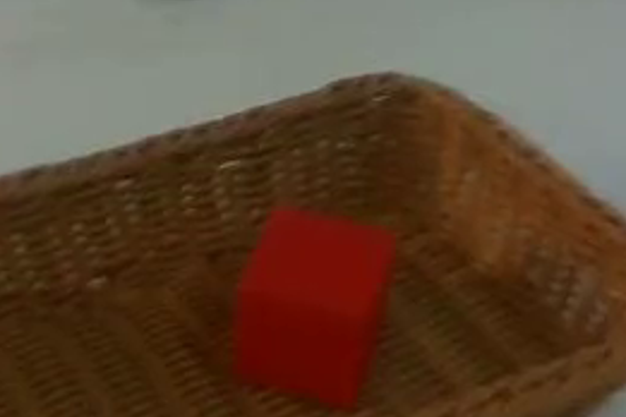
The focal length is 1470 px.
The distance between the camera and the cube comes out to 52.1 centimeters.
The width across the cube works out to 5.1 centimeters.
The camera depth at the basket is 58.5 centimeters.
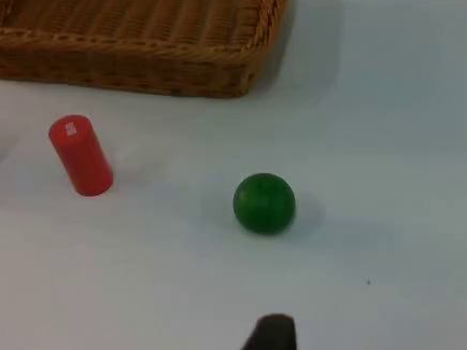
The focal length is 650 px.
The distance between the camera and the cylinder comes out to 46.5 centimeters.
The width across the ball works out to 4.2 centimeters.
The camera depth at the ball is 44.7 centimeters.
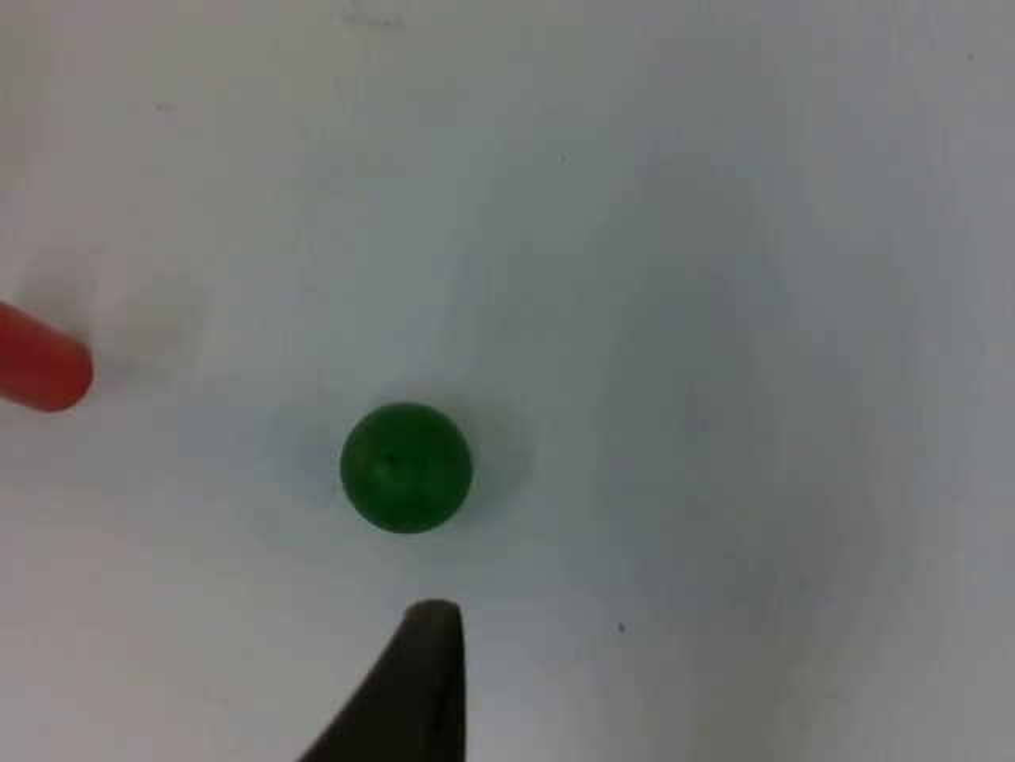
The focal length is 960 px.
The distance between the camera and the green ball comes out to 31.5 centimeters.
The width across the green ball works out to 4.4 centimeters.
The camera depth at the red cylinder is 32.7 centimeters.
